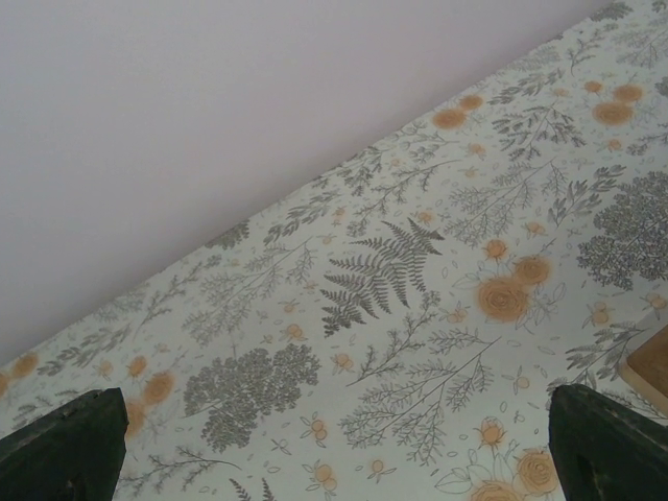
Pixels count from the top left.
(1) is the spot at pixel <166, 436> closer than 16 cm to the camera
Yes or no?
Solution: no
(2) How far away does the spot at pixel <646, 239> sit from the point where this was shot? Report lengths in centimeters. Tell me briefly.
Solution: 41.0 cm, roughly.
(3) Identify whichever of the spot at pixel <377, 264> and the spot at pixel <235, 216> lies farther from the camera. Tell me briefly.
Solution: The more distant is the spot at pixel <235, 216>.
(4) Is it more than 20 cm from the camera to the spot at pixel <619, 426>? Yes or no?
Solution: no
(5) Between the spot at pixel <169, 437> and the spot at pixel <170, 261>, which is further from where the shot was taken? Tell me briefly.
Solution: The spot at pixel <170, 261>.
